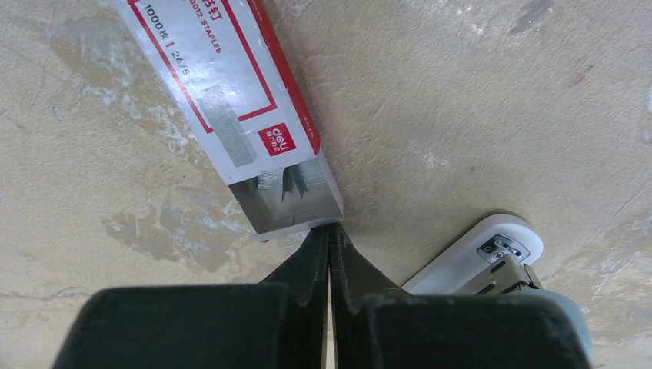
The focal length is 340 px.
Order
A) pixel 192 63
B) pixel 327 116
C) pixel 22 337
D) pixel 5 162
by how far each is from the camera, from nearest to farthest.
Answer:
1. pixel 192 63
2. pixel 327 116
3. pixel 5 162
4. pixel 22 337

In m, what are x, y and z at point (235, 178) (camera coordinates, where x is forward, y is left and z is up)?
(0.122, 0.035, 0.004)

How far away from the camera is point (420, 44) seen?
0.107 metres

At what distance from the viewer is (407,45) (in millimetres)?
107

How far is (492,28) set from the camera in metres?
0.103

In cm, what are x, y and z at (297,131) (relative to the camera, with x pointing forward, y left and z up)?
(10.9, 1.1, 1.9)

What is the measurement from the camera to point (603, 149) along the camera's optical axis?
0.122 m

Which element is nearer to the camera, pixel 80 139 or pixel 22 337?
pixel 80 139

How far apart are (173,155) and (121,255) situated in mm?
73

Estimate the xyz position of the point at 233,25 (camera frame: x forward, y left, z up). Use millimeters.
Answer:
(92, 28, 46)

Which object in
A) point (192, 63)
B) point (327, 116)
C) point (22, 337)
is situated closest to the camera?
point (192, 63)

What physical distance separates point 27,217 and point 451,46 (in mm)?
202

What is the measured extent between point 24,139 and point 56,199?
3.0 centimetres

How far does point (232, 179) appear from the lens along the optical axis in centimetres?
12.2

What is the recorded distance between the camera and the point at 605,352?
18.7cm

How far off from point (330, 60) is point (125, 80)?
75 mm

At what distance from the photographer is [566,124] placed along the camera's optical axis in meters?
0.118

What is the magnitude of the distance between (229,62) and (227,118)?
0.018 m

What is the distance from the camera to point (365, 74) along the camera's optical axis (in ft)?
0.371

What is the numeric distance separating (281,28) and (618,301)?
201 mm

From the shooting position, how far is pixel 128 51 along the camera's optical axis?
0.114 m

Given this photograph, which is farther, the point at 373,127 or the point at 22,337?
the point at 22,337
